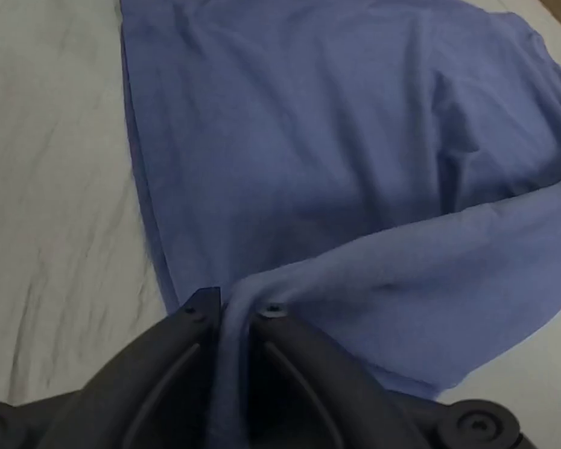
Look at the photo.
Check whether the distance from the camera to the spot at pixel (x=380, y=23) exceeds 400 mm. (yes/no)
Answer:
No.
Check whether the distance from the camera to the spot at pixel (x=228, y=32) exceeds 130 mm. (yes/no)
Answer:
Yes.
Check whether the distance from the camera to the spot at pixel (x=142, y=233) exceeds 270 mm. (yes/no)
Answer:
No.
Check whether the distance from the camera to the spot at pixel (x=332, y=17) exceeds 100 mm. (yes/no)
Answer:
Yes.
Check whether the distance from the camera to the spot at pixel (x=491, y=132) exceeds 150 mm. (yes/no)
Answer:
Yes.
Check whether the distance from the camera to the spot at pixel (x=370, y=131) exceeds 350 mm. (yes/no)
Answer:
No.
